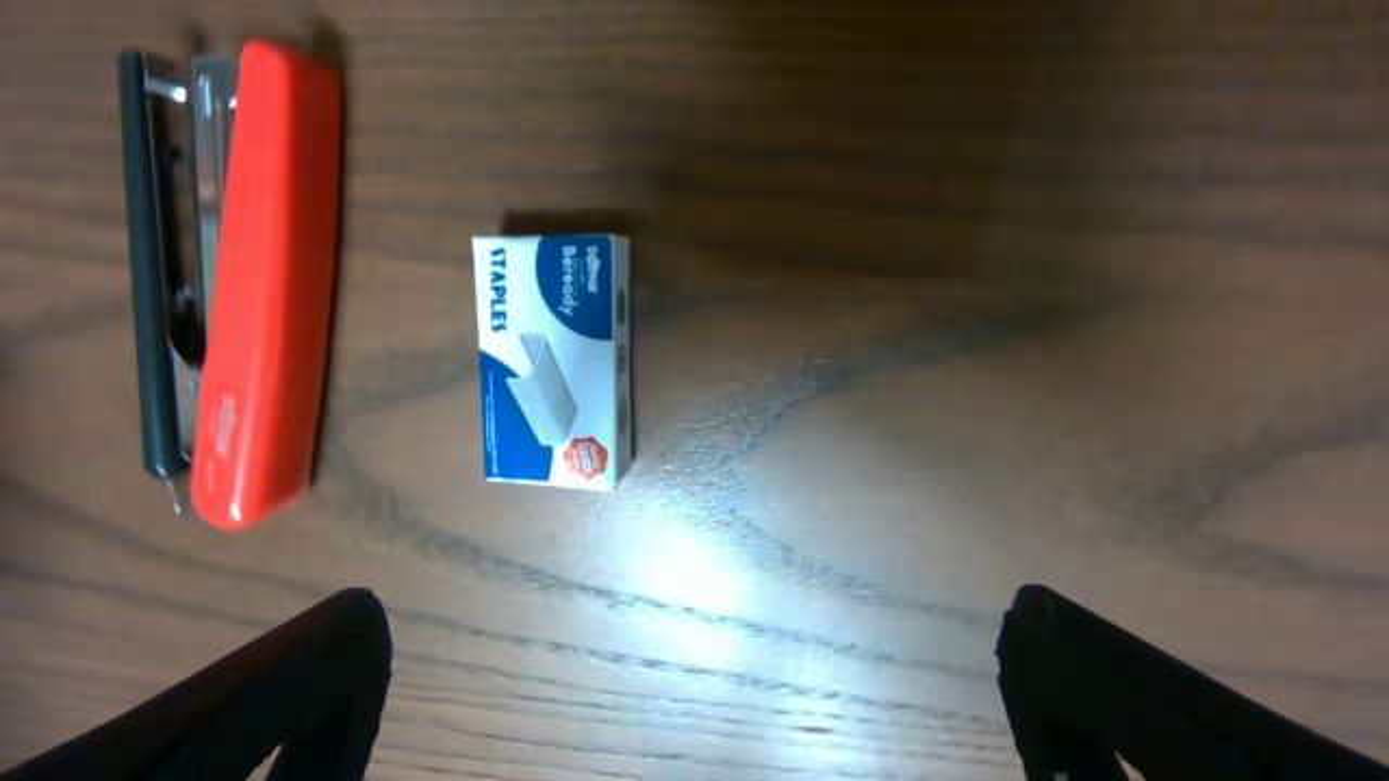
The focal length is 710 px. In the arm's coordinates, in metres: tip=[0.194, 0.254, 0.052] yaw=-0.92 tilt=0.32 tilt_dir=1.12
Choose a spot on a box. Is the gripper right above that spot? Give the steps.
Box: at (552, 278)
Spot straight below the gripper: (733, 502)
Error right in the image ≈ -0.034 m
Error up in the image ≈ 0.049 m
Image right, in the arm's axes = (cos(yaw), sin(yaw)) = (cos(-0.92), sin(-0.92)) = (0.606, -0.796)
Image up, in the arm's axes = (-sin(yaw), cos(yaw)) = (0.796, 0.606)
Move = error right × image right + error up × image up = -0.034 × (0.606, -0.796) + 0.049 × (0.796, 0.606) = (0.018, 0.057) m
Target = tip + move = (0.194, 0.254) + (0.018, 0.057) = (0.212, 0.311) m
Distance to move = √(0.018² + 0.057²) = 0.060 m
Lined up (within 0.02 m)? 0.060 ≥ 0.02, so no
